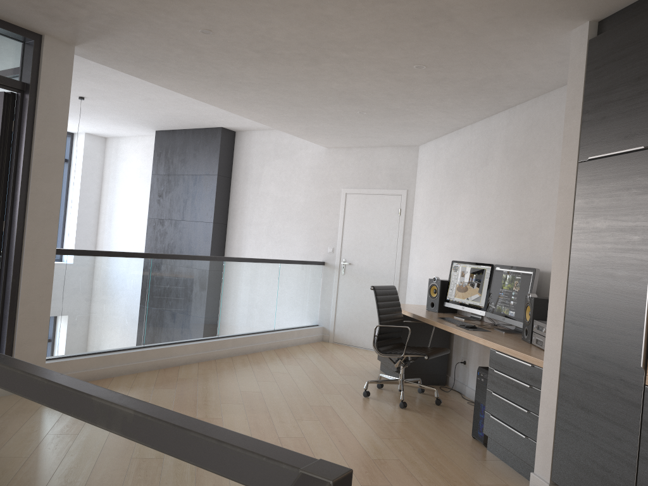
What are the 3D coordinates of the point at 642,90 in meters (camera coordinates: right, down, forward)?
(1.54, -0.74, 2.72)

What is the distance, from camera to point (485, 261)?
17.3 ft

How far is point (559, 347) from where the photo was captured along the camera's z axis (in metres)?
3.16

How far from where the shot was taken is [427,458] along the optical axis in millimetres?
3623

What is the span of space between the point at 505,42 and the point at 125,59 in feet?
9.83

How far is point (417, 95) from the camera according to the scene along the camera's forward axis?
16.2 ft

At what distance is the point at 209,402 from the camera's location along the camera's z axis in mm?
4432

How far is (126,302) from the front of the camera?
5.11 meters

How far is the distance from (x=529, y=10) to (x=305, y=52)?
1.62m

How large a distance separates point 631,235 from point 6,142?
13.8 ft

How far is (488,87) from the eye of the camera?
14.8ft

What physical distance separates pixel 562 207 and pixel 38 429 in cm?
294

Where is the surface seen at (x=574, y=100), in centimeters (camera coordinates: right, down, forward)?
(144, -81, 322)

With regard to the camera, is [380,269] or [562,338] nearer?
[562,338]

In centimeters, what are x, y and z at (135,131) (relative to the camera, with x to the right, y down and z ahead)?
(-325, -192, 966)

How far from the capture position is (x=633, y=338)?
264cm

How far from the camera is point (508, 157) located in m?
5.02

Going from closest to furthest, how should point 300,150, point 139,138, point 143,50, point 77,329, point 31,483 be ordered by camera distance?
1. point 31,483
2. point 143,50
3. point 77,329
4. point 300,150
5. point 139,138

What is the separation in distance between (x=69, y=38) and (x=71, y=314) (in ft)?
7.16

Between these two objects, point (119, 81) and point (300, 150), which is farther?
point (300, 150)

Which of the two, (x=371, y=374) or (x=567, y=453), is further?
(x=371, y=374)

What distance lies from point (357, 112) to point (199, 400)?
3163 millimetres

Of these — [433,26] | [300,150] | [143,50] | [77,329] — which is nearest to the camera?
[433,26]
